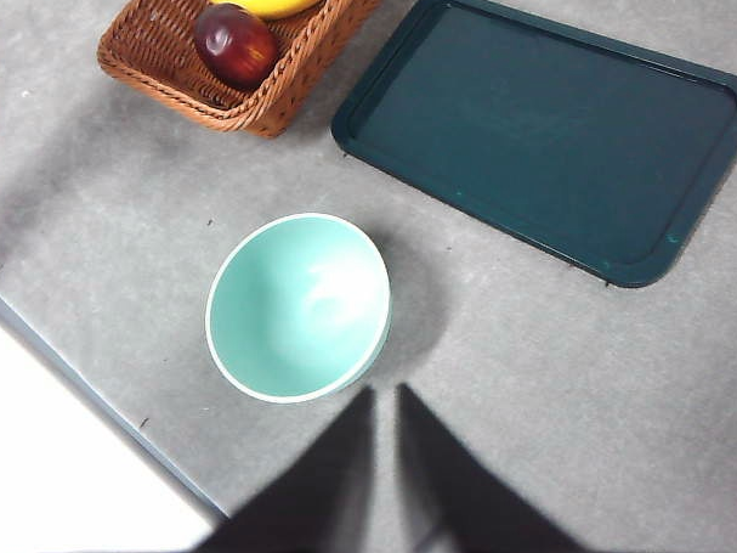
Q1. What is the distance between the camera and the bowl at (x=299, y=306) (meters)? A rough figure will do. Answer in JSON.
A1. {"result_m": 0.39}

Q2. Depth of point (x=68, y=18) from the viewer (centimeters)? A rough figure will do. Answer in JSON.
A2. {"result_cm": 60}

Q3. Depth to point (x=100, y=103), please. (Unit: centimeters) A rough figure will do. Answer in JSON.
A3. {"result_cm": 54}

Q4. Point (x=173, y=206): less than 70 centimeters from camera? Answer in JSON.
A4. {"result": true}

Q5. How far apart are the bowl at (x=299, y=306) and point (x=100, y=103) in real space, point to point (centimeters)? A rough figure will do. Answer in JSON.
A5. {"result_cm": 32}

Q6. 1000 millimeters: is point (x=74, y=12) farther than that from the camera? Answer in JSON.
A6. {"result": false}

